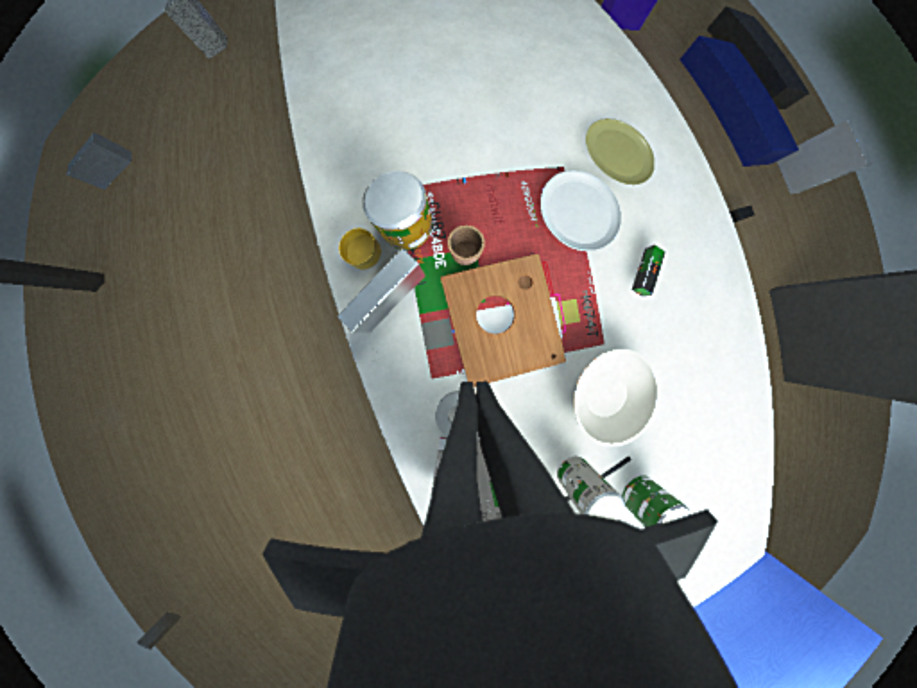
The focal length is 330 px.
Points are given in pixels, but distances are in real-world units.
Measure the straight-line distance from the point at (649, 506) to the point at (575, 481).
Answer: around 0.133 m
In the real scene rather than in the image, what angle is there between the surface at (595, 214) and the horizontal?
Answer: around 0°
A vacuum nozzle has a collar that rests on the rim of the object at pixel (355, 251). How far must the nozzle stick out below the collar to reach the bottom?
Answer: around 0.031 m
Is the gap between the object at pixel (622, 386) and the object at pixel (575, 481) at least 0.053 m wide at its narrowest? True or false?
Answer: false
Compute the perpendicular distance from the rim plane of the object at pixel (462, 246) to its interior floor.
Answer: around 0.050 m
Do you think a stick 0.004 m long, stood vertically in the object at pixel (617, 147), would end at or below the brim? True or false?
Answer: true
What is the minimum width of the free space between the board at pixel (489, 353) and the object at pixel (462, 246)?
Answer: around 0.008 m
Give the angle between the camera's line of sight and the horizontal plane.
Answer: around 88°
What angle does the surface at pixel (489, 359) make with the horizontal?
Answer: around 0°
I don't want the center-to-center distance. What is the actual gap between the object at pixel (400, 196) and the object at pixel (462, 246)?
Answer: around 0.033 m
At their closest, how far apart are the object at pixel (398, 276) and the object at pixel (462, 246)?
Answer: around 0.042 m
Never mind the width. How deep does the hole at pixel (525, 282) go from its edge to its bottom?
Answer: around 0.009 m
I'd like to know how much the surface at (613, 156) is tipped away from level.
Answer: around 0°
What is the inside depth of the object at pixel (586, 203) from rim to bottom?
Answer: around 0.010 m
